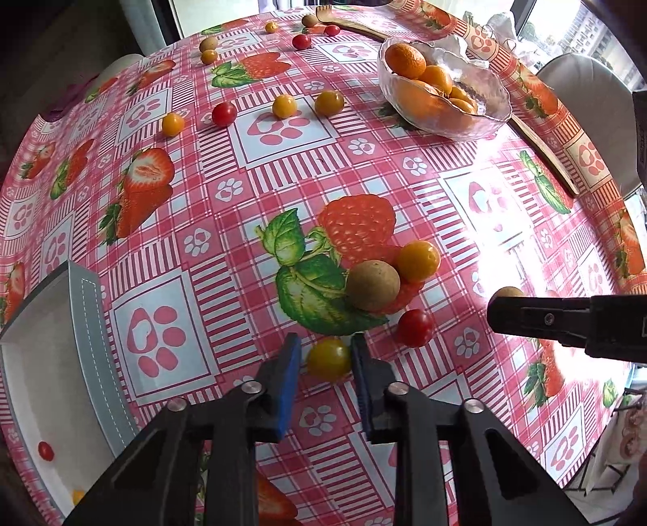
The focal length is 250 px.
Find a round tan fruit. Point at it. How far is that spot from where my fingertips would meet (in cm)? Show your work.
Where the fingertips would meet: at (325, 341), depth ≈ 13.1 cm
Round tan fruit: at (374, 282), depth ≈ 11.5 cm
Forward = object depth - fingertip depth = 11.5 - 13.1 = -1.6 cm
Right of the fingertips ≈ 2.3 cm
Down from the fingertips ≈ -3.2 cm
Distance = sqrt(forward^2 + right^2 + down^2) = sqrt((-1.6)^2 + 2.3^2 + (-3.2)^2) = 4.3 cm
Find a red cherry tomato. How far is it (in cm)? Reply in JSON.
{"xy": [416, 324], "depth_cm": 11.7}
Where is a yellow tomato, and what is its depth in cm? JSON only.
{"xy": [419, 258], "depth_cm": 12.3}
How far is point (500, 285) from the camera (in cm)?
14.0
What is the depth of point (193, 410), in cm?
6.6
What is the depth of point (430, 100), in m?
0.13
